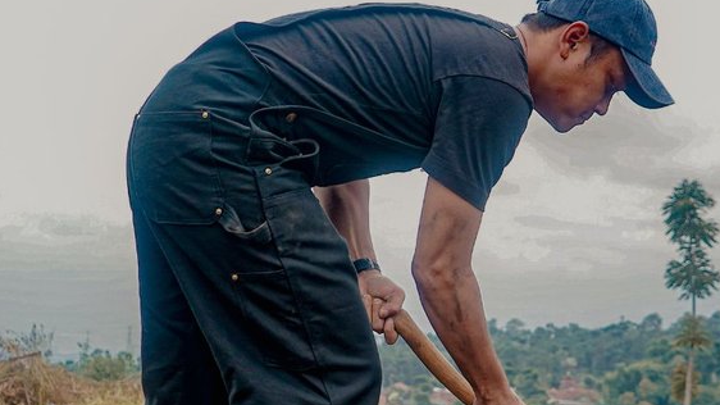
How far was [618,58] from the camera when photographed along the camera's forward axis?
2.65 m

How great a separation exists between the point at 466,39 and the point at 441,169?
0.36 meters

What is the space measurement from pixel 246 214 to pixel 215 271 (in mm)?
149

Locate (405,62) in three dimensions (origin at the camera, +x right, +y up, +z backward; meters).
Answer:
(0.11, 0.33, -2.57)

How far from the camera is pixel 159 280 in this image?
277 centimetres

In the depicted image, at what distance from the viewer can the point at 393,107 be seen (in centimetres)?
260

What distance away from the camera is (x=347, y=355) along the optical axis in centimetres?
251

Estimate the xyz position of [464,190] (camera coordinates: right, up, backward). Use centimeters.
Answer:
(23, 3, -240)

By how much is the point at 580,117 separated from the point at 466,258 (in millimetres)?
560

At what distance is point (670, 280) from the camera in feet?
104

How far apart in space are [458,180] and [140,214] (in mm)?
819

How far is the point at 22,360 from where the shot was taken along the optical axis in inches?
552

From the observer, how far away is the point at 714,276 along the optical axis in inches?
1220

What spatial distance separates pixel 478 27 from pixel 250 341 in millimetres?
923

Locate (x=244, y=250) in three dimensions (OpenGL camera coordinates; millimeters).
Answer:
(-259, -108, -2459)

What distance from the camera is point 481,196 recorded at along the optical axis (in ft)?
7.92

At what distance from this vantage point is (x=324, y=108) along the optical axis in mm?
2592

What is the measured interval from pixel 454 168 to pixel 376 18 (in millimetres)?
482
